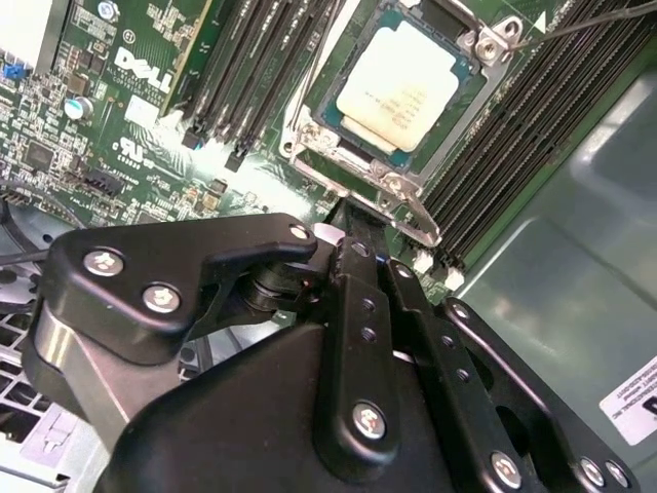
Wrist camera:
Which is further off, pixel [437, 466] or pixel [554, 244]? pixel [554, 244]
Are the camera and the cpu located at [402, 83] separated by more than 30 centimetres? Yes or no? No.
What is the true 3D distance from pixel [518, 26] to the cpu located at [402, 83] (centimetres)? 5.5
